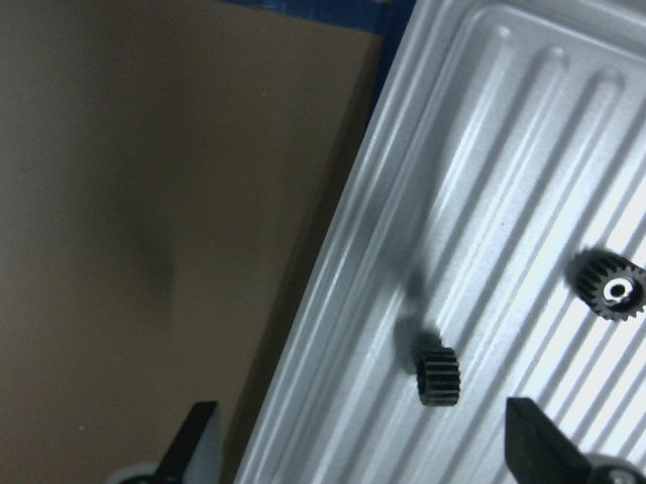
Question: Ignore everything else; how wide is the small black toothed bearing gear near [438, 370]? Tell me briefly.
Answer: Roughly 16 mm.

